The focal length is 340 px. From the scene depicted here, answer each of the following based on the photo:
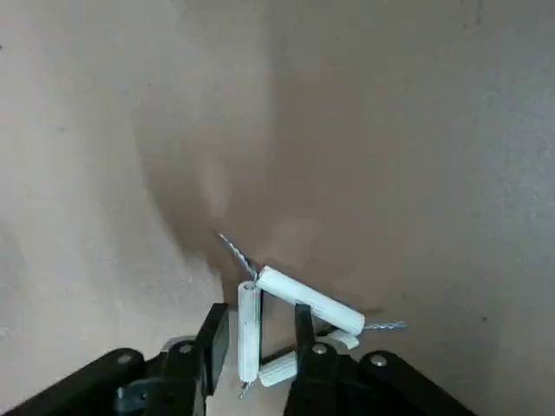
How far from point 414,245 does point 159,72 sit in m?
0.134

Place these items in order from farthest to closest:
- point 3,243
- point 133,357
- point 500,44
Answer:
point 3,243 → point 500,44 → point 133,357

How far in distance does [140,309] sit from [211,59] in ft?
0.409

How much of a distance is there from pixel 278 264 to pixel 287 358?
54 mm

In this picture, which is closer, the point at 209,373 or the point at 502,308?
the point at 209,373

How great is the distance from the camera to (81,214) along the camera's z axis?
6.00 inches

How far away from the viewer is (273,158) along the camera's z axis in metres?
0.144

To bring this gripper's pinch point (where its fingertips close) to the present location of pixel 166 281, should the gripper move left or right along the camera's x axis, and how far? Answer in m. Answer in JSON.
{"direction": "left", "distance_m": 0.047}

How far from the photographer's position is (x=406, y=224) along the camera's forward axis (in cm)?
15.5

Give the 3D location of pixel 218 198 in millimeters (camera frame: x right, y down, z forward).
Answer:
(-27, -7, 150)

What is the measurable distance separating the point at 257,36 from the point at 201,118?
0.126 ft

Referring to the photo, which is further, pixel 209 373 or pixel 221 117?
pixel 221 117

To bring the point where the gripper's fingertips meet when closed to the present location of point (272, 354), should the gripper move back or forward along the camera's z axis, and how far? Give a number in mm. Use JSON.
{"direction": "forward", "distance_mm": 24}

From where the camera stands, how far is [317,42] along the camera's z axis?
0.128m

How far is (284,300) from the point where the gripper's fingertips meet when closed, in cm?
1.8

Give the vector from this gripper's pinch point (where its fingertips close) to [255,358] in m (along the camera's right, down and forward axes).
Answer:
(-0.004, 0.025, 0.019)

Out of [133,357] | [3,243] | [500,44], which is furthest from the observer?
[3,243]

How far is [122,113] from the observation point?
0.450 feet

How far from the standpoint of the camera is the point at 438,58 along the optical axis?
130 mm

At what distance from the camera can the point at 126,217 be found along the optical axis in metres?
0.153

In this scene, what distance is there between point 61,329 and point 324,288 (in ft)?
0.457

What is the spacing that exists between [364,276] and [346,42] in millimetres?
105

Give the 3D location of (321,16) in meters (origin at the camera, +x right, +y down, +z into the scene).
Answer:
(0.016, -0.074, 0.125)

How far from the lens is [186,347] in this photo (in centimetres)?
10.9

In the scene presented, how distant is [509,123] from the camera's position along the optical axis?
5.48 inches

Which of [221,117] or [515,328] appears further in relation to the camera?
[515,328]

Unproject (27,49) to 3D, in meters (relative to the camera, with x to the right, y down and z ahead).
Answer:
(-0.097, -0.063, 0.129)
